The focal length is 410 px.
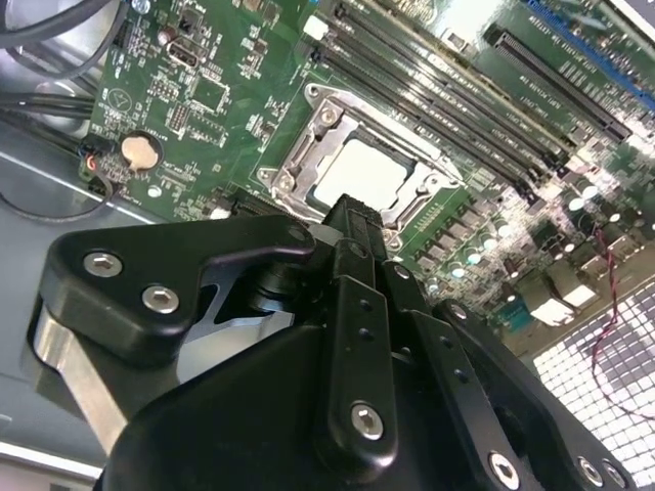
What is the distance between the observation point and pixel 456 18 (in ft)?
0.61

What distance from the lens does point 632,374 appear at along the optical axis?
216 mm

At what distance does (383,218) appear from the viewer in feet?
0.81

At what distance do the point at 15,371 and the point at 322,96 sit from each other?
182 millimetres

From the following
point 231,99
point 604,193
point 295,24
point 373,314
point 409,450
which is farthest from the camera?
point 604,193

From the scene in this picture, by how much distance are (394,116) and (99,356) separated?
183mm

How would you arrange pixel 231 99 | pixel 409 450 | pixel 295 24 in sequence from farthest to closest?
pixel 231 99, pixel 295 24, pixel 409 450

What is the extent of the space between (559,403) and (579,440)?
0.036ft

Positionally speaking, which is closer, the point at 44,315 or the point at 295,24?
the point at 44,315

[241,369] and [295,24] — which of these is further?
[295,24]

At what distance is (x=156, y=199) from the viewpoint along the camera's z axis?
25.4 centimetres

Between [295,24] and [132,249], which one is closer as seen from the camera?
[132,249]

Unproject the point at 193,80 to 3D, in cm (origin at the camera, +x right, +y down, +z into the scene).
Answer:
(-6.8, -8.4, 20.8)

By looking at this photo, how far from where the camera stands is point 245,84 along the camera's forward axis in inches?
8.21

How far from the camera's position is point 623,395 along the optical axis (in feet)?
0.71

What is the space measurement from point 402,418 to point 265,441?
2.8 centimetres

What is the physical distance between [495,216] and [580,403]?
0.12 meters

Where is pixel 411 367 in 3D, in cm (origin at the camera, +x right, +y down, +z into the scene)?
(2.0, 2.9, 9.2)

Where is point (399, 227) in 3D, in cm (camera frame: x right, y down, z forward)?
(4.6, -0.9, 25.3)

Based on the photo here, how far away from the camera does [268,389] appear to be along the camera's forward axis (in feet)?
0.23

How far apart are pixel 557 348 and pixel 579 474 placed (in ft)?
0.70

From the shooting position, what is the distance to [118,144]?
231mm

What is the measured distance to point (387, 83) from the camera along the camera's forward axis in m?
0.20
